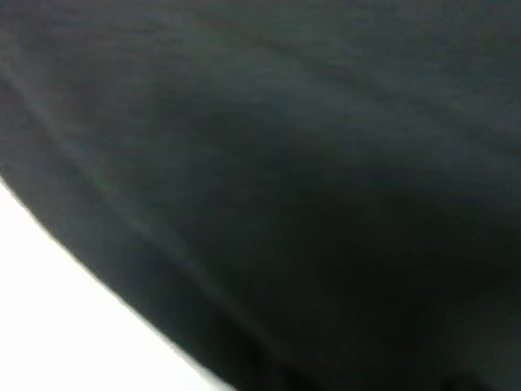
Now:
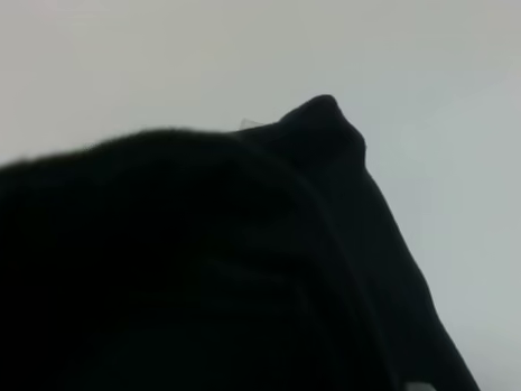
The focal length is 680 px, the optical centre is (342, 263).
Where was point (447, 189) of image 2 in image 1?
out of view
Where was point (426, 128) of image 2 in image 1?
out of view
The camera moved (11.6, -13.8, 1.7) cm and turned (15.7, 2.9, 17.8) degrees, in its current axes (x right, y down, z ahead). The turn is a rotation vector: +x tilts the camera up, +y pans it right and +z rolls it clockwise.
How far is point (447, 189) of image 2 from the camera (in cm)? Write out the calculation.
In image 1: out of view, so can't triangulate
Depth by eye: about 28.3 cm
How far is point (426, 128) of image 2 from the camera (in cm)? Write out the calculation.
In image 1: out of view, so can't triangulate
Depth by eye: about 29.0 cm
